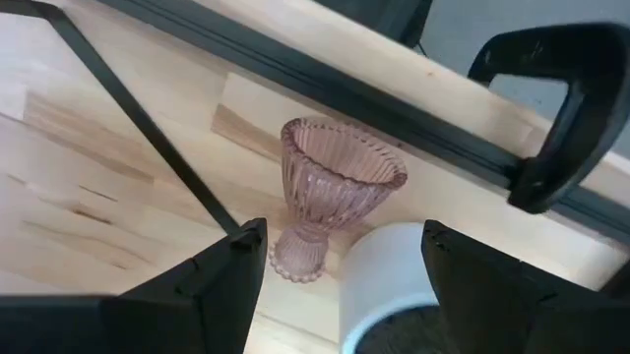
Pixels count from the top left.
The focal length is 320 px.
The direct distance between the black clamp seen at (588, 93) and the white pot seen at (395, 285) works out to 14.3 centimeters.
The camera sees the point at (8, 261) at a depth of 25.9 centimeters.
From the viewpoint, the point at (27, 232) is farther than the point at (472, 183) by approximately 3.9 centimeters.
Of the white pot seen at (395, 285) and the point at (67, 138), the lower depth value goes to the white pot seen at (395, 285).
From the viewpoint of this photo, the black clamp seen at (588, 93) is 16.5 centimeters away.
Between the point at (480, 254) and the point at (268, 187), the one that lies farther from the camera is the point at (268, 187).
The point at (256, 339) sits 26.9 centimeters from the camera.
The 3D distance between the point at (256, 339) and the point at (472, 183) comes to 21.2 centimeters.
